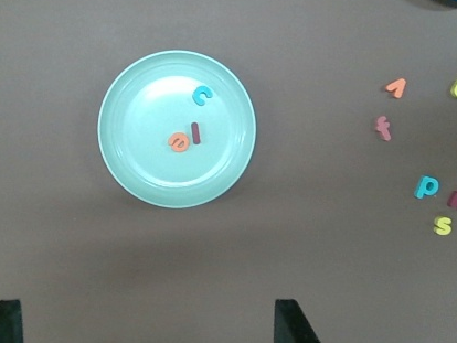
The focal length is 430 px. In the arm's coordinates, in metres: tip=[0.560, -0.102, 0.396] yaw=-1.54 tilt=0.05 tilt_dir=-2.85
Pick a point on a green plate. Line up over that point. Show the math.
Green plate: pixel (152, 164)
Where the gripper would land: (165, 154)
Offset right in the picture: about -0.016 m
Offset up in the picture: about -0.013 m
Picture right, in the arm's axes = (cos(yaw), sin(yaw)) = (cos(-1.54), sin(-1.54)) = (0.031, -1.000)
Picture up, in the arm's axes = (-sin(yaw), cos(yaw)) = (1.000, 0.031)
Move = offset right * picture right + offset up * picture up = -0.016 * (0.031, -1.000) + (-0.013) * (1.000, 0.031) = (-0.013, 0.016) m
New position = tip + move = (0.560, -0.102) + (-0.013, 0.016) = (0.547, -0.086) m
Distance to move = sqrt((-0.013)^2 + 0.016^2) = 0.021 m
Already lined up (within 0.02 m)? 0.021 >= 0.02, so no
